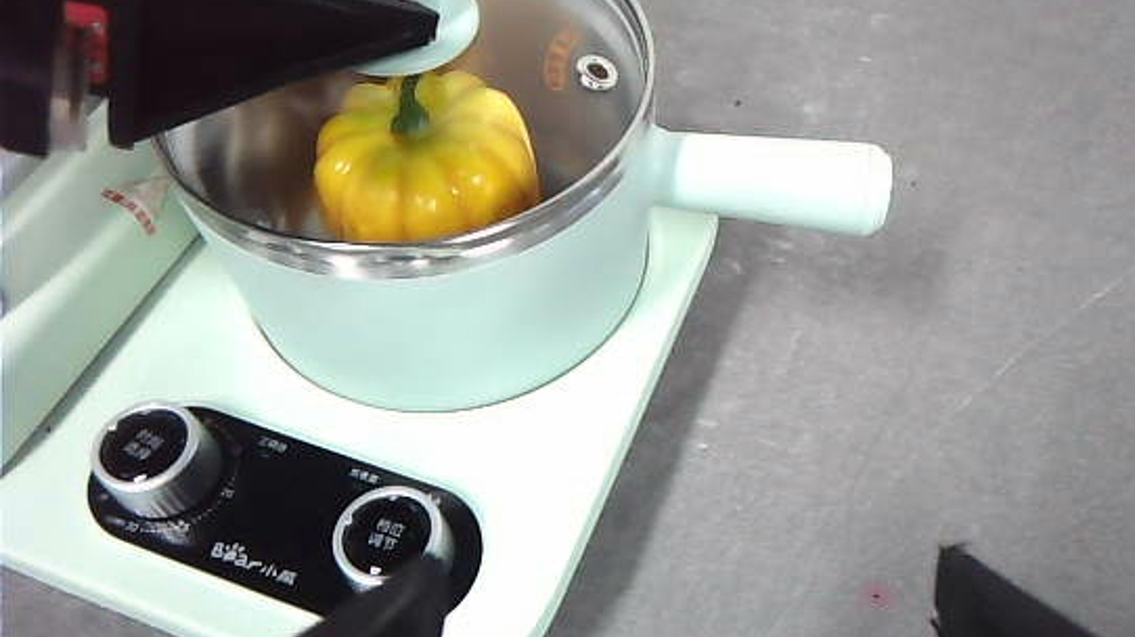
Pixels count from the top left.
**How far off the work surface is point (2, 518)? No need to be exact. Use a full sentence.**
Relative to the work surface, the height of point (2, 518) is 58 mm.

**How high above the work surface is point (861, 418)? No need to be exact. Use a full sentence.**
Point (861, 418) is 0 mm above the work surface.

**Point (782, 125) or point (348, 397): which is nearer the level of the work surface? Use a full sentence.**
Of point (782, 125) and point (348, 397), point (782, 125) is lower.

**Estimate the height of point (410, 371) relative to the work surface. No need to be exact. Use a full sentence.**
Measured up from the work surface, point (410, 371) is at 82 mm.

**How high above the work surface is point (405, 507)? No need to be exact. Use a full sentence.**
Relative to the work surface, the height of point (405, 507) is 74 mm.

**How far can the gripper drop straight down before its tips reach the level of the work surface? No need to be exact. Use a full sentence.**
The tool tip's height over the work surface is 231 mm.

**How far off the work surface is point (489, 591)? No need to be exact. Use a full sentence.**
Measured up from the work surface, point (489, 591) is at 55 mm.

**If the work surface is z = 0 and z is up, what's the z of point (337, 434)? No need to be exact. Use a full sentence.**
Point (337, 434) is 56 mm above the work surface.

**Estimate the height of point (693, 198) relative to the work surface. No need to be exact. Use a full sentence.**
Relative to the work surface, the height of point (693, 198) is 106 mm.

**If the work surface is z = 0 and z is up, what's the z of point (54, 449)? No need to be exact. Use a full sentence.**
Measured up from the work surface, point (54, 449) is at 58 mm.

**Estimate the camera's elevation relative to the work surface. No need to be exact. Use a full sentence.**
The lens's height over the work surface is 351 mm.

